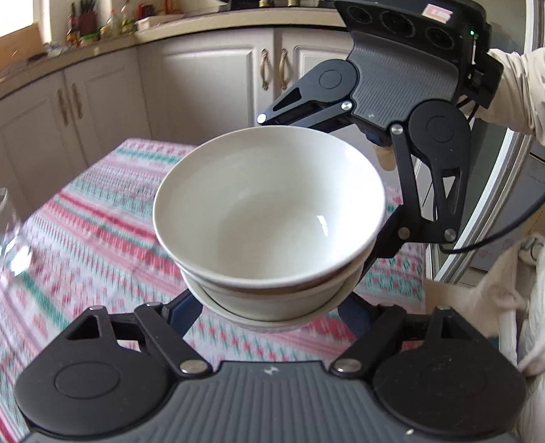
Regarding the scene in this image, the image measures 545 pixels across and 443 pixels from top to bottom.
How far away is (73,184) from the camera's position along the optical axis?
1.249 ft

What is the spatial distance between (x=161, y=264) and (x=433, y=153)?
257 millimetres

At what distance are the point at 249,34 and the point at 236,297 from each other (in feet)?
2.812

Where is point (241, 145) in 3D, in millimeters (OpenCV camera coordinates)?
(-19, -47, 158)

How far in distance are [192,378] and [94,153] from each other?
1.093 metres

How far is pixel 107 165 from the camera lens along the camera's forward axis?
0.421 metres

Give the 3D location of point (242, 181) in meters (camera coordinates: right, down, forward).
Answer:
(-0.018, -0.025, 0.159)

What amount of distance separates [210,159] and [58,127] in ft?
3.035

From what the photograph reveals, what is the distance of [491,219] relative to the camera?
21.08 inches

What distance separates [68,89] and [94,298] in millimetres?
870

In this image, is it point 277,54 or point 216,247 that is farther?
point 277,54

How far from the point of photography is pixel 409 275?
240mm

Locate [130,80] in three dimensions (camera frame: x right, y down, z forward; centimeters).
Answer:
(-60.0, -60.3, 87.8)

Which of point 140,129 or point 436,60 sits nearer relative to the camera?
point 436,60

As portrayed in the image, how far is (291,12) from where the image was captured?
56.6 centimetres

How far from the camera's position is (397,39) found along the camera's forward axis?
0.118 meters

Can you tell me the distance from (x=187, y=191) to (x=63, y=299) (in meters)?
0.223

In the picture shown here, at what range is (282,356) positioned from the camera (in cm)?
18.5

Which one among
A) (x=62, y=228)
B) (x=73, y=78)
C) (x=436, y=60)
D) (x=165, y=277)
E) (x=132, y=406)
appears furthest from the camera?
(x=73, y=78)

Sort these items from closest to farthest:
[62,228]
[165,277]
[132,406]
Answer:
1. [132,406]
2. [165,277]
3. [62,228]

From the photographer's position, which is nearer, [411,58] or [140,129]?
[411,58]

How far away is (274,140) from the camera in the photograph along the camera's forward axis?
0.519 feet

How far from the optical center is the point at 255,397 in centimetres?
4.7
